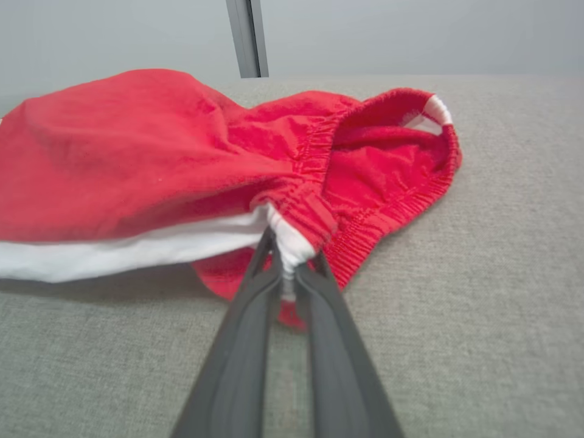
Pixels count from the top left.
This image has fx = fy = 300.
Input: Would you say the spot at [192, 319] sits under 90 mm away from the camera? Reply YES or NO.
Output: NO
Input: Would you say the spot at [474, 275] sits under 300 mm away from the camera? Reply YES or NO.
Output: YES
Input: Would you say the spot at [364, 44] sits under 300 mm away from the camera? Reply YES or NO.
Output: NO
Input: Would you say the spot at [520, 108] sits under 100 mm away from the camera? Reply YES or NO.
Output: NO
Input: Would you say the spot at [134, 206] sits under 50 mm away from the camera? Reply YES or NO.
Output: NO
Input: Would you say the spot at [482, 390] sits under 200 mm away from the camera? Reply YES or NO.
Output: YES
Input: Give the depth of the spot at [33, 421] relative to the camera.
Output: 115 mm
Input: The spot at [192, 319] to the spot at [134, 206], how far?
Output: 57 mm
